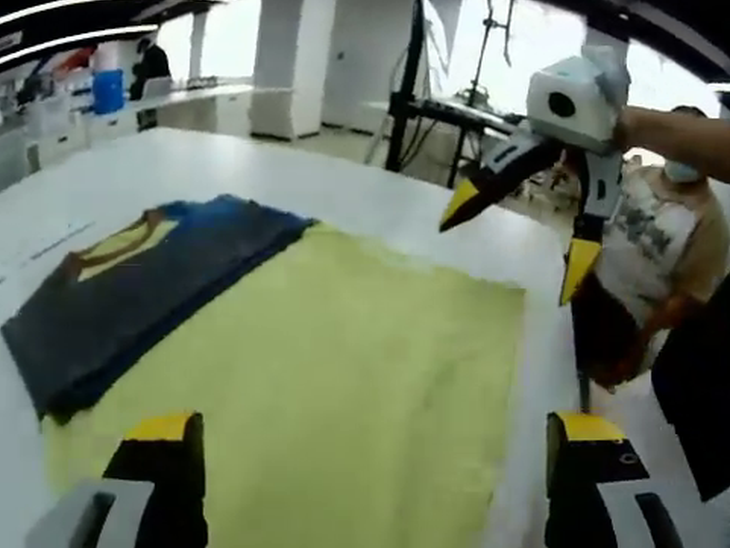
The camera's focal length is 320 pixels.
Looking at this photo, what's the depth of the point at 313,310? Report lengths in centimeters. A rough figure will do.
Roughly 25cm from the viewpoint.
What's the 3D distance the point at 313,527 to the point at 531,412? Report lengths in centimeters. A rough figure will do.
It comes to 16cm.
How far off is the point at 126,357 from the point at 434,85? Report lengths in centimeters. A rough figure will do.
Just about 72cm.
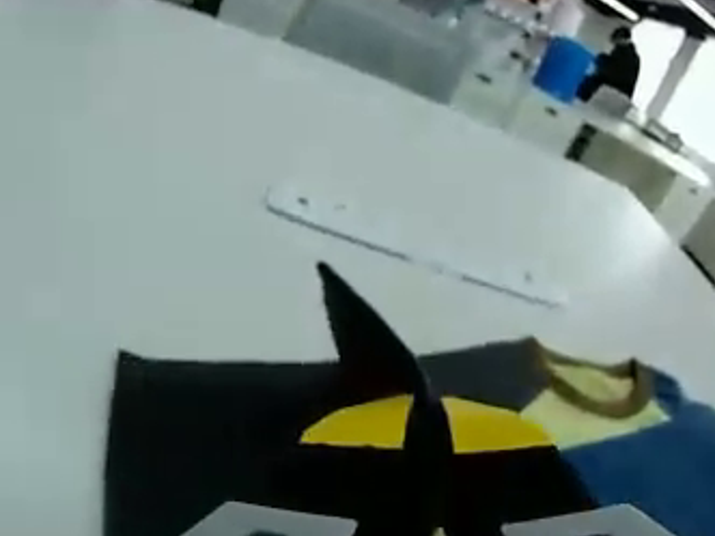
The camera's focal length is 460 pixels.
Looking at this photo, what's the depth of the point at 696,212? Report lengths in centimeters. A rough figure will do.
Roughly 257cm from the viewpoint.
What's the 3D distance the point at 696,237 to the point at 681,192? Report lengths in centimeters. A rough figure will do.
It comes to 150cm.
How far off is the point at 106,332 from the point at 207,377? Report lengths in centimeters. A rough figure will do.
Just about 6cm.
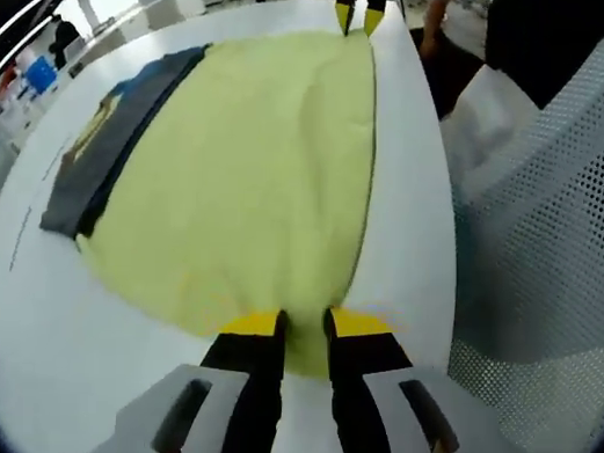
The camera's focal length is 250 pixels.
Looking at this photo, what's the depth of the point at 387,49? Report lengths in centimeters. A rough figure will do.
Roughly 24cm from the viewpoint.
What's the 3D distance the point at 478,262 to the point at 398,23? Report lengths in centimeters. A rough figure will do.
It comes to 38cm.
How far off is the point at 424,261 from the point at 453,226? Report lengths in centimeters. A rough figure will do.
Just about 3cm.
